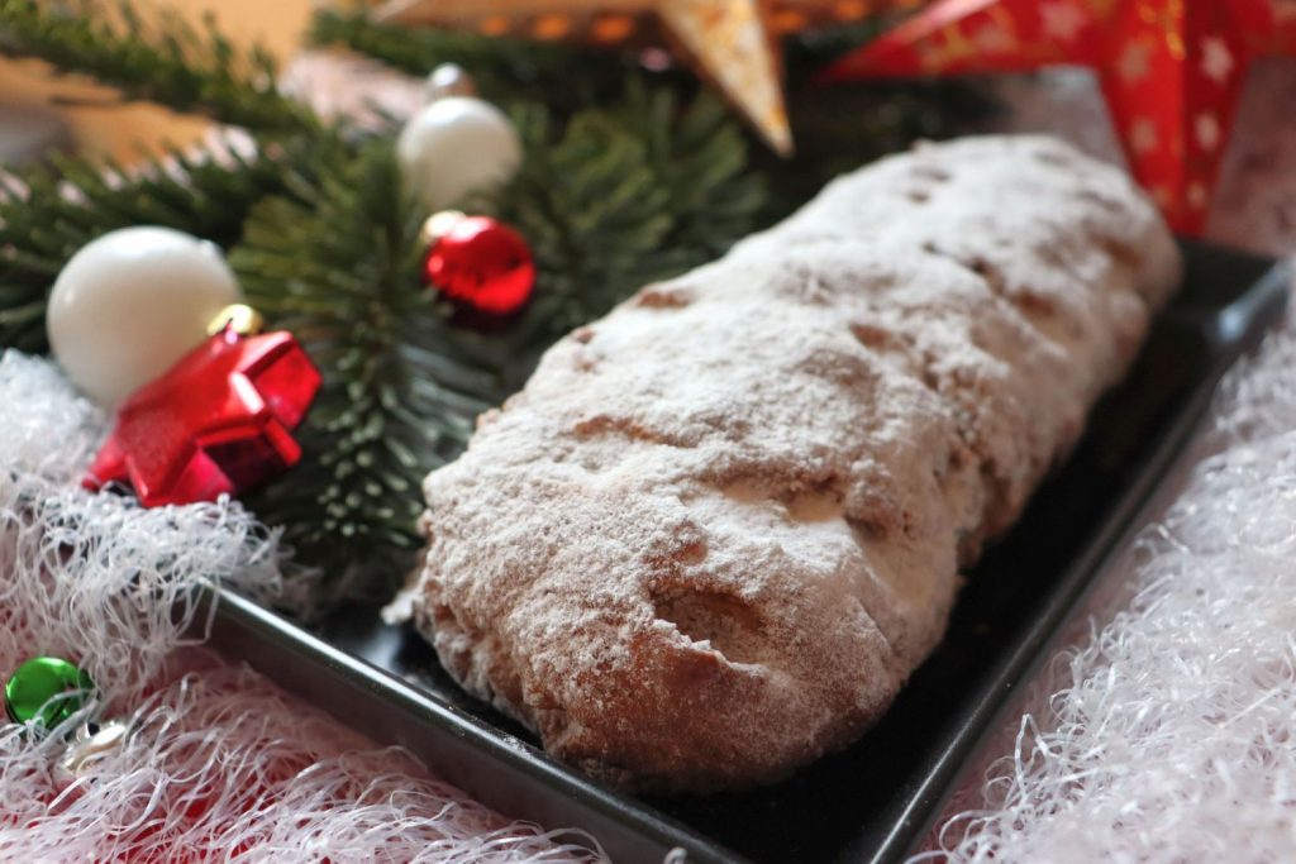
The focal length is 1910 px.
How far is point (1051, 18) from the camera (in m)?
0.572
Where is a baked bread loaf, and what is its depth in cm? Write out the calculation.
Position in the image: (786, 462)
Opposite edges: (494, 701), (1129, 182)
Apparent size = √((1129 − 494)² + (701 − 182)²) = 820 px
True size ≈ 17.8 cm
Depth = focal length × true size / apparent size = 1910 × 17.8 / 820 = 41.5 cm
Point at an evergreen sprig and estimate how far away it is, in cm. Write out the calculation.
Position in the image: (363, 362)
Opposite edges: (343, 167), (382, 580)
Apparent size = √((382 − 343)² + (580 − 167)²) = 415 px
True size ≈ 10.5 cm
Depth = focal length × true size / apparent size = 1910 × 10.5 / 415 = 48.3 cm
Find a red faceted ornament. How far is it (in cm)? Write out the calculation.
Position in the image: (211, 423)
Opposite edges: (87, 487), (310, 363)
Apparent size = √((310 − 87)² + (487 − 363)²) = 255 px
True size ≈ 6.0 cm
Depth = focal length × true size / apparent size = 1910 × 6.0 / 255 = 44.9 cm
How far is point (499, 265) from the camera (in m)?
0.495
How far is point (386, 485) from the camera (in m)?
0.456
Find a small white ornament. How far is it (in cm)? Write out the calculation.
Position in the image: (133, 308)
Opposite edges: (61, 364), (217, 248)
Apparent size = √((217 − 61)² + (364 − 248)²) = 194 px
True size ≈ 4.8 cm
Depth = focal length × true size / apparent size = 1910 × 4.8 / 194 = 47.3 cm
